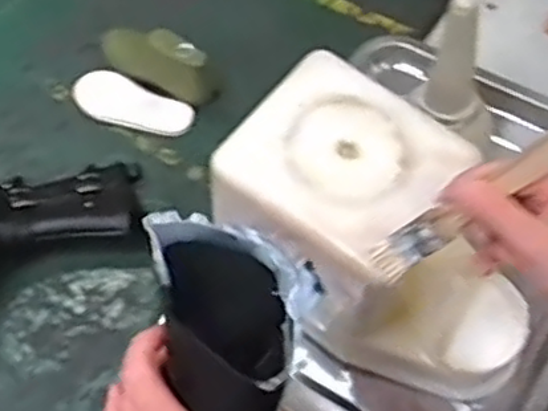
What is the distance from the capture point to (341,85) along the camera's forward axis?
59.1 cm

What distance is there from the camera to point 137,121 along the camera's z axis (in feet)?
2.837

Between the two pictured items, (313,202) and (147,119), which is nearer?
(313,202)

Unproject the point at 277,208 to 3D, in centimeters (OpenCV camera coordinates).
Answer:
(0.3, 0.2, 55.0)

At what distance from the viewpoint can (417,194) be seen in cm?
55.2

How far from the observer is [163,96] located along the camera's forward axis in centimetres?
86.1

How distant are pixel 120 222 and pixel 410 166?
1.009 ft

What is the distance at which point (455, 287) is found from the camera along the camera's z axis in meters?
0.614

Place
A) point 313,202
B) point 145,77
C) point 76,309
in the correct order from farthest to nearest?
1. point 145,77
2. point 76,309
3. point 313,202

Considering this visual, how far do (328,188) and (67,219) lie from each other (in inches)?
11.63

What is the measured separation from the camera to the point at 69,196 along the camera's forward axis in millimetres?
766

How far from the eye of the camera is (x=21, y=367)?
717mm

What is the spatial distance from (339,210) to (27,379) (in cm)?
33.4

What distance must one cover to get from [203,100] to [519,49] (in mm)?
335

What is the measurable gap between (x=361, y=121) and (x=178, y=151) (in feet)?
1.017

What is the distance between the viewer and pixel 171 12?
909 mm

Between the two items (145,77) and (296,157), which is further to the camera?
(145,77)

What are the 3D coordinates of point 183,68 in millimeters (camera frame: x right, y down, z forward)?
(-90, -136, 830)

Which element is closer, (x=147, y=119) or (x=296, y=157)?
(x=296, y=157)

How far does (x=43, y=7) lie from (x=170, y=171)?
0.271m

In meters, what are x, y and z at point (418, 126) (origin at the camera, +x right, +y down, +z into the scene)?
(0.100, -0.055, 0.581)

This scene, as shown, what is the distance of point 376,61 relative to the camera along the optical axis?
813 mm

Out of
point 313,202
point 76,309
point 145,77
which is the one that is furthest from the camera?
point 145,77
